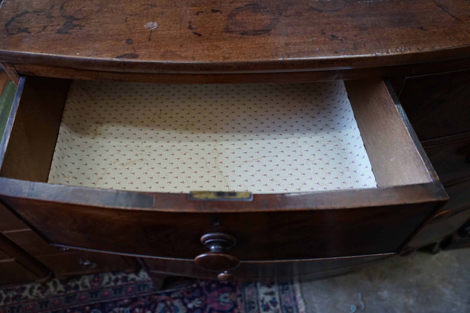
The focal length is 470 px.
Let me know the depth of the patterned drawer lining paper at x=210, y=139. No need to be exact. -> About 704 mm
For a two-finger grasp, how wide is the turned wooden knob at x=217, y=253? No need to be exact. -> About 50 mm
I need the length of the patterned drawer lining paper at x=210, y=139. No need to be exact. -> About 450 mm
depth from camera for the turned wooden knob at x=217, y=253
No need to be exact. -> About 556 mm
